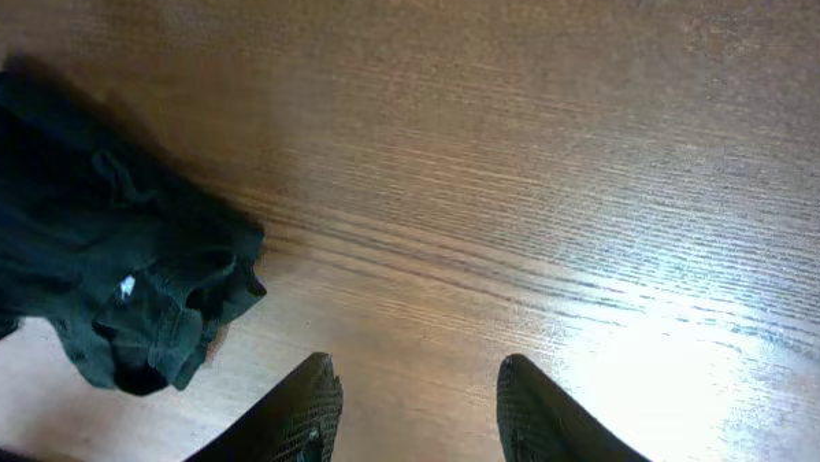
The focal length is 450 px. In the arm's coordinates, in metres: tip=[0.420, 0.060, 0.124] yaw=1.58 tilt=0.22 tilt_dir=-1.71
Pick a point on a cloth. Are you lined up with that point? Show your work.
Cloth: pixel (121, 254)
Spot straight below the gripper: (477, 182)
Offset right in the image ~ -0.174 m
Offset up in the image ~ -0.037 m
Image right, in the arm's axes = (cos(yaw), sin(yaw)) = (cos(1.58), sin(1.58)) = (-0.009, 1.000)
Image up, in the arm's axes = (-sin(yaw), cos(yaw)) = (-1.000, -0.009)
Move = offset right * image right + offset up * image up = -0.174 * (-0.009, 1.000) + (-0.037) * (-1.000, -0.009) = (0.039, -0.174) m
Goal = tip + move = (0.420, 0.060) + (0.039, -0.174) = (0.459, -0.114) m
Distance to move = sqrt(0.039**2 + (-0.174)**2) = 0.178 m
Lined up (within 0.02 m)? 0.178 >= 0.02, so no
